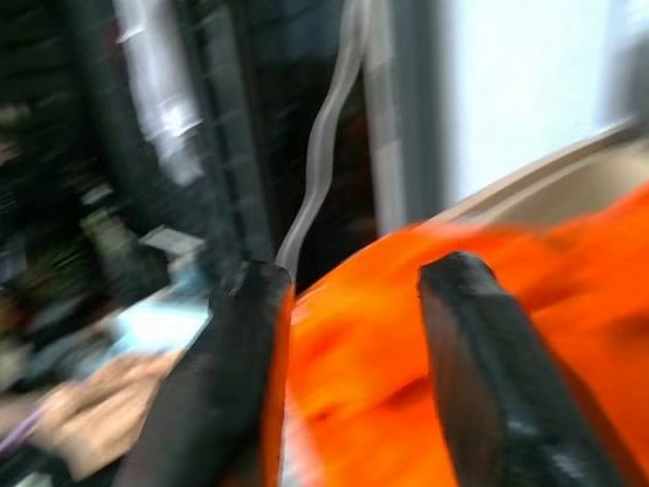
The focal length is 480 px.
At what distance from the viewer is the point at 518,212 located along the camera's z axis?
0.334 m

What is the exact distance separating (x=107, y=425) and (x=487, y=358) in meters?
0.557

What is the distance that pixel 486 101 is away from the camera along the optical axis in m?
0.722

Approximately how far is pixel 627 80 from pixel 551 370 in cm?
40.3

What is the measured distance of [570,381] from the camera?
6.2 cm

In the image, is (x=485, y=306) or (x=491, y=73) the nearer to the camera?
(x=485, y=306)

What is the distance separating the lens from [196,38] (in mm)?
1131

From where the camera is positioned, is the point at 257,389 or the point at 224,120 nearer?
the point at 257,389

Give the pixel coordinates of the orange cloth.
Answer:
(607, 275)

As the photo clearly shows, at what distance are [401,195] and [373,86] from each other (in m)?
0.201

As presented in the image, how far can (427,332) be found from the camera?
9.2cm

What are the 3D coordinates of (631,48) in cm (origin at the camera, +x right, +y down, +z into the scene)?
(23.7, -15.0, 36.5)

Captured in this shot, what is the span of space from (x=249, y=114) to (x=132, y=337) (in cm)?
58.2

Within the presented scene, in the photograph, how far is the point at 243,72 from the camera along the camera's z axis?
109.5 cm

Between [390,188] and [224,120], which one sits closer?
[390,188]

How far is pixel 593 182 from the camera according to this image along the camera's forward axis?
0.366 metres

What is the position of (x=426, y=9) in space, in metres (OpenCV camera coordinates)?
(0.158, -0.360, 0.733)

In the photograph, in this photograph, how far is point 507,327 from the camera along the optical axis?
68 mm
